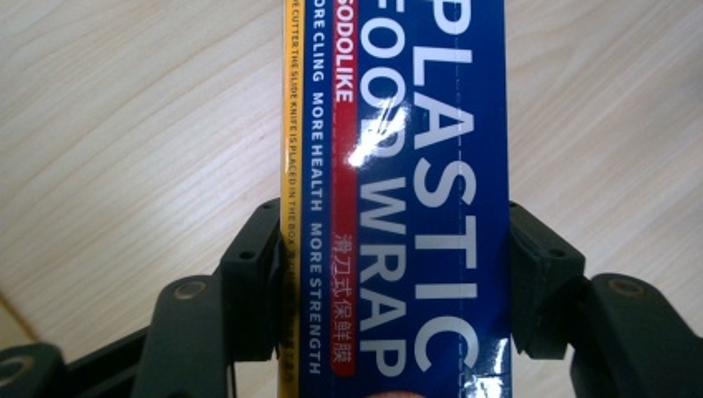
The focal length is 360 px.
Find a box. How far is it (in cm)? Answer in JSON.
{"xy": [393, 194], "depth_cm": 8.4}
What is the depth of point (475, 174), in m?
0.086
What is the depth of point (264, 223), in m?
0.087
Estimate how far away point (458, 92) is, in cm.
8.8
